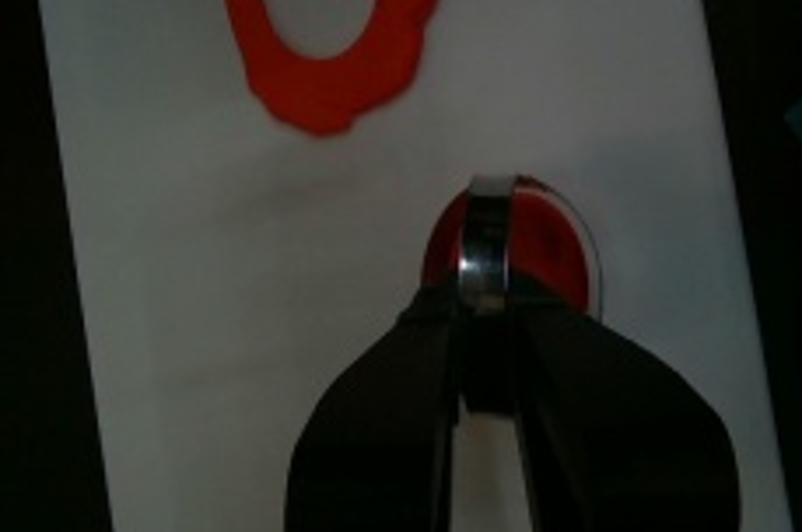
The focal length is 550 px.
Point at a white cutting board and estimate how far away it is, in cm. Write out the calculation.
Position in the image: (236, 260)
Opposite edges: (76, 225), (724, 130)
Size in the image = √((724 - 76)² + (225 - 130)²) = 655 px
Actual size ≈ 26.9 cm
Distance from the camera = focal length × actual size / size in the image = 550 × 26.9 / 655 = 22.6 cm
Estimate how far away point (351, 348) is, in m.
0.220
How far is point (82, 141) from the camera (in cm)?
24.0
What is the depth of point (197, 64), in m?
0.231
